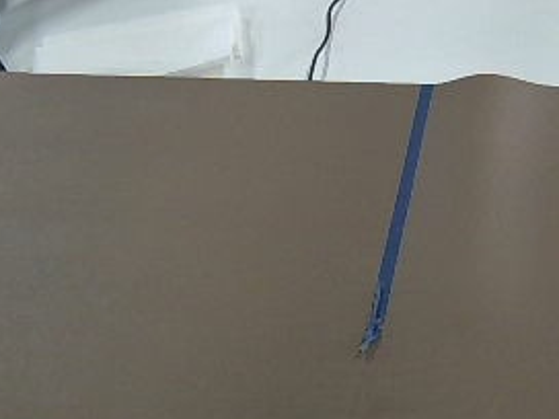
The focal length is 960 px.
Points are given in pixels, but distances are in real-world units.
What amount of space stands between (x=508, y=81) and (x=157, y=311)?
312 millimetres

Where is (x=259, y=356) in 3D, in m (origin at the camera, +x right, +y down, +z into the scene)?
(-0.012, 0.091, 0.598)

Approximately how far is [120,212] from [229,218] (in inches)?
3.29

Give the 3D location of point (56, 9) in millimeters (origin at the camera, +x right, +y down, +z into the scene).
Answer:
(-249, -226, 1099)

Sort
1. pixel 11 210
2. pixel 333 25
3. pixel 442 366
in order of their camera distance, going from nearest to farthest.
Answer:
pixel 442 366 → pixel 11 210 → pixel 333 25

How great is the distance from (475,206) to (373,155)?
0.303 feet

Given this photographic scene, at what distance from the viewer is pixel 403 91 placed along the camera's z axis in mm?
737

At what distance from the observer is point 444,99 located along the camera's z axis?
720 millimetres

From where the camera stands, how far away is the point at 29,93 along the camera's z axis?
826mm

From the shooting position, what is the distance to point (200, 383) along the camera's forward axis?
59.4 centimetres

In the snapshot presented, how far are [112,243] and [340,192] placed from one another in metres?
0.165

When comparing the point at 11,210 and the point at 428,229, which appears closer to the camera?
the point at 428,229

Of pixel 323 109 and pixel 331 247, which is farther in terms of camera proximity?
pixel 323 109

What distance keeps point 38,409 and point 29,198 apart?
0.190m

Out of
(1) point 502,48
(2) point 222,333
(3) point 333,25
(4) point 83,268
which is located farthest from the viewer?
(3) point 333,25

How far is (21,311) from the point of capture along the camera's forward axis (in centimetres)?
66.2

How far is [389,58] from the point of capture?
3.064ft

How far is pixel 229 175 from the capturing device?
0.712m

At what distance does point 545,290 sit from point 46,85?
1.518ft

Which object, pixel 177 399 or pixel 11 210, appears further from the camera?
pixel 11 210

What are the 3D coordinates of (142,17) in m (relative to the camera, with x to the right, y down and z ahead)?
(-0.147, -0.209, 1.053)

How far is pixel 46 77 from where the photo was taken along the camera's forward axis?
2.744 feet

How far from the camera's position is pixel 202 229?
0.681 metres
